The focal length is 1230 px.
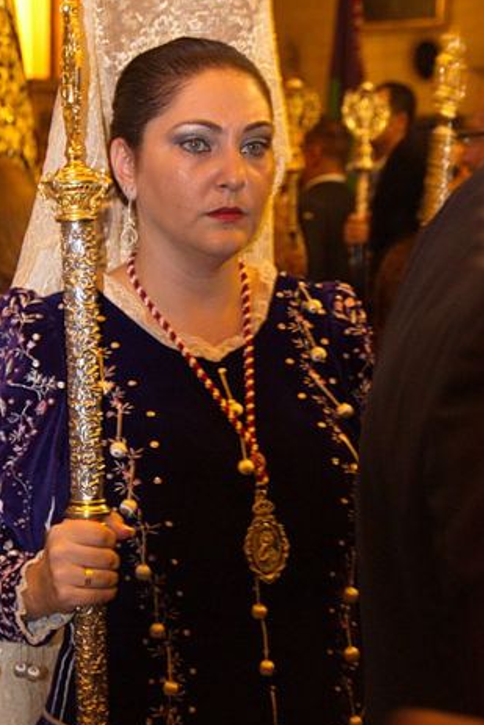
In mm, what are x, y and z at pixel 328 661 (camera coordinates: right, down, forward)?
(133, 464, 1911)

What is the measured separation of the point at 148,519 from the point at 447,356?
1.01 metres

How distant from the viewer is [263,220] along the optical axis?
7.70 feet

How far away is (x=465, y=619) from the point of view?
91cm

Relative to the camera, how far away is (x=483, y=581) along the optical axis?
84 cm

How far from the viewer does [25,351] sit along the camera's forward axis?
1908mm

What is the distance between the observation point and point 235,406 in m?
1.94

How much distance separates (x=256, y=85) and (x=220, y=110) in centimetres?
11

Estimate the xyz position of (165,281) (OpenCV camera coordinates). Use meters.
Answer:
(-0.12, -0.13, 2.00)

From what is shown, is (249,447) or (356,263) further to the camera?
(356,263)

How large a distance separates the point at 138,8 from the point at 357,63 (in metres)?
5.42

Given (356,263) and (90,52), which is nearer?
(90,52)

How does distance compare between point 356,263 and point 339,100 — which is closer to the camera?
point 356,263

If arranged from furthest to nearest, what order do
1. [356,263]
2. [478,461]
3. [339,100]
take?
[339,100] > [356,263] > [478,461]

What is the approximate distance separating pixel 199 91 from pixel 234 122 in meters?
0.07

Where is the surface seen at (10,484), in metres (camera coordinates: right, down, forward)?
(-0.35, 0.19, 1.87)

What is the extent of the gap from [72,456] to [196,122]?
587 millimetres

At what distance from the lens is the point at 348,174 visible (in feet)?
24.1

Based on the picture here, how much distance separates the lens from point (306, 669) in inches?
74.1

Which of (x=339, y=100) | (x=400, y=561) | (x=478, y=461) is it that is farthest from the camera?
(x=339, y=100)

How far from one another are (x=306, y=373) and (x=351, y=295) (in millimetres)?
219

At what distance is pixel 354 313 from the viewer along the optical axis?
2164mm

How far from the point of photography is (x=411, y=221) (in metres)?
4.71
